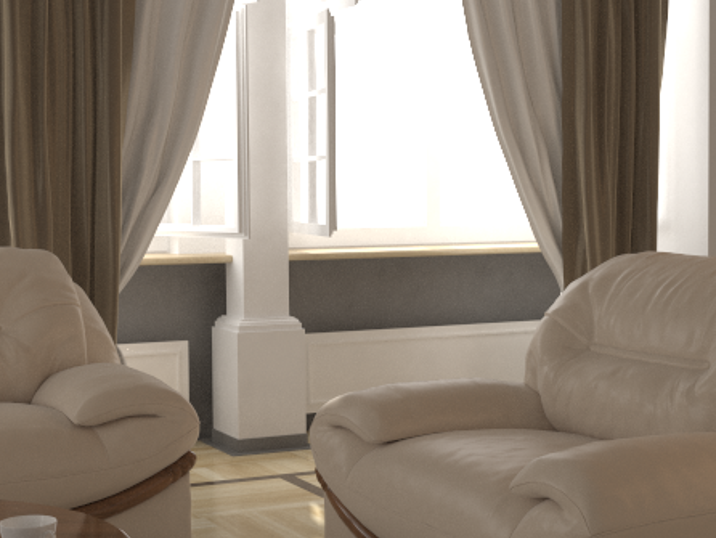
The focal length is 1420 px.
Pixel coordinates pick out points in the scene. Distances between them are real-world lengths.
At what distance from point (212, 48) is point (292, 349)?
131 centimetres

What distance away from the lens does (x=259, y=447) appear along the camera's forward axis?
5.82m

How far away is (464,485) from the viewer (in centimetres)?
308

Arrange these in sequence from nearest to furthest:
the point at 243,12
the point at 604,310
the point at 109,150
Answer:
1. the point at 604,310
2. the point at 109,150
3. the point at 243,12

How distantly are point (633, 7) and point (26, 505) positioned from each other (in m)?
3.87

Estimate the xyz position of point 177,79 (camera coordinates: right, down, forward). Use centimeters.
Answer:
(-67, -70, 525)

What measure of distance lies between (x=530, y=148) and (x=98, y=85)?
1.87 meters

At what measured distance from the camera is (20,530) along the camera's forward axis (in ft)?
8.45

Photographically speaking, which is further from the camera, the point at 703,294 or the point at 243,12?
the point at 243,12

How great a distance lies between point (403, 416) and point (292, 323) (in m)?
2.37

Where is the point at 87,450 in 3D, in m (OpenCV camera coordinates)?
(-0.72, 0.48, 3.77)

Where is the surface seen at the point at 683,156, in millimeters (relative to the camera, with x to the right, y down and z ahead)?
(1438, -497, 6299)

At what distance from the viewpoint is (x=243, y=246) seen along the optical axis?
580 cm

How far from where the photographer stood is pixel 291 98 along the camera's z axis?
6.32 meters

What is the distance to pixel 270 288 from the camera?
19.2 ft

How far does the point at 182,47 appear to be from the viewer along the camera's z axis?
5.25 m

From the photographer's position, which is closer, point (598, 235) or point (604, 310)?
point (604, 310)

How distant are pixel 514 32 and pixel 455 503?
319cm

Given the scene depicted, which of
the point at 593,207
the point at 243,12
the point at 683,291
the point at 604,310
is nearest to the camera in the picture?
the point at 683,291

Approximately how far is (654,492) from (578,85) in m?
3.46

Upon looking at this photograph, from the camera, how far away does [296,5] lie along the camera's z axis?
6.31m

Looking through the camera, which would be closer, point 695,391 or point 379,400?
point 695,391

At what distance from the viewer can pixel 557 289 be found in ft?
22.7
